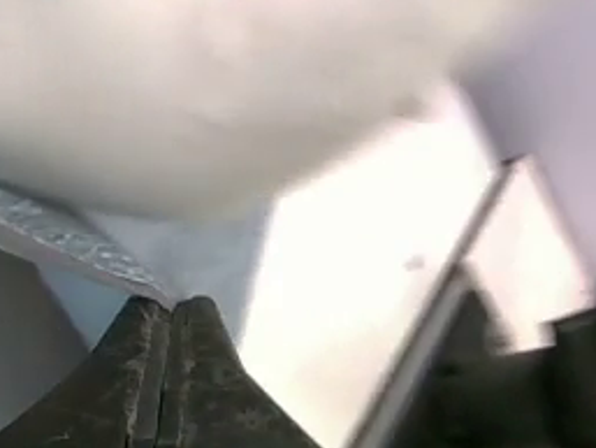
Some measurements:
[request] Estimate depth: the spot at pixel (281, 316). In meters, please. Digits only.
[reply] 0.429
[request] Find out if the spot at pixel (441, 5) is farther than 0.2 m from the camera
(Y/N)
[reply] N
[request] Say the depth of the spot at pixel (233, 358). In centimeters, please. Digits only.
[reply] 11.1
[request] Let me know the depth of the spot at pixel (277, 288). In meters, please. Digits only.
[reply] 0.432
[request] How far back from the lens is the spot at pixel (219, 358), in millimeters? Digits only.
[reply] 110
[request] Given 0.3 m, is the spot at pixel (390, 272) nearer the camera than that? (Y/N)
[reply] N
